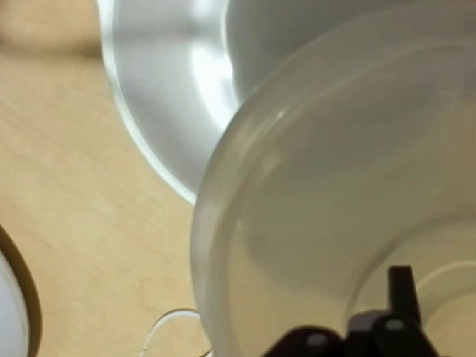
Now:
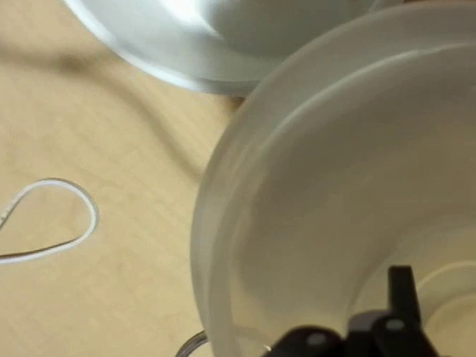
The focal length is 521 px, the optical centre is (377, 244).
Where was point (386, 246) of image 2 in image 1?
moved
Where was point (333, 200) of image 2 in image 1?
out of view
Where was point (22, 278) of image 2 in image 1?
out of view
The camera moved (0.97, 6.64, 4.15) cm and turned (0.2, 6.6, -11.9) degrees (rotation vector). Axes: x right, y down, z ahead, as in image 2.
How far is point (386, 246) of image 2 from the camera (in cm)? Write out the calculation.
Match in image 1: it moved, so can't triangulate
Depth ≈ 17.1 cm
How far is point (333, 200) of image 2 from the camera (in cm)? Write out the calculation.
Match in image 1: out of view, so can't triangulate
Depth ≈ 16.3 cm
